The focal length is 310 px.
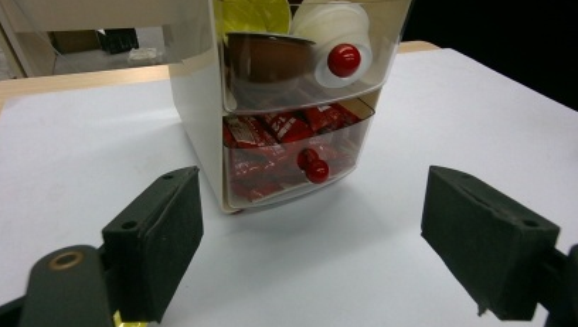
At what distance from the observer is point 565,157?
0.362 meters

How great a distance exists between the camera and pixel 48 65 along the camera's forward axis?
5.135ft

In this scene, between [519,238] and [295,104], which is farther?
[295,104]

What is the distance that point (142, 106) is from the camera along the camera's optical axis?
351 mm

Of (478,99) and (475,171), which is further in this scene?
(478,99)

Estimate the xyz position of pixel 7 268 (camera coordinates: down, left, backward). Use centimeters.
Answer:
(6.8, 18.3, -19.7)

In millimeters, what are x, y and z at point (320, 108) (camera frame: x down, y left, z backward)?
(-39, -23, -218)

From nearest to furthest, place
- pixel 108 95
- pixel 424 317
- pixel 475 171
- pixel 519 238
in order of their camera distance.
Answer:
pixel 519 238 → pixel 424 317 → pixel 475 171 → pixel 108 95

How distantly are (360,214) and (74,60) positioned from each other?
6.793 ft

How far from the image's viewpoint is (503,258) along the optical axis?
0.068m

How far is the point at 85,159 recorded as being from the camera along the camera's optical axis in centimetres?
27.8

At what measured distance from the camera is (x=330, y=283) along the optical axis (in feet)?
0.701

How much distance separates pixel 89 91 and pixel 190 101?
0.695 feet

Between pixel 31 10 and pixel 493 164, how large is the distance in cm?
164.2

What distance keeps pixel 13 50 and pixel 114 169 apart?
1.482 m

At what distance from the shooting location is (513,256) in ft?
0.216

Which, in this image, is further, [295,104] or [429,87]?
[429,87]

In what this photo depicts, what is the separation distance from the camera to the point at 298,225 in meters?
0.249

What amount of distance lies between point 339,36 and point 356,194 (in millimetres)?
154

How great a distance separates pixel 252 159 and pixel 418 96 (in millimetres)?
330

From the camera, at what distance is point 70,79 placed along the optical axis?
16.31 inches

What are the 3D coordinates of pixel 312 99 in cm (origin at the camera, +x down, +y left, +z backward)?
(-3.8, -1.4, -18.3)

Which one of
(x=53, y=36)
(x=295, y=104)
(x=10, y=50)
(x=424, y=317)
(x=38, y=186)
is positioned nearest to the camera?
(x=295, y=104)
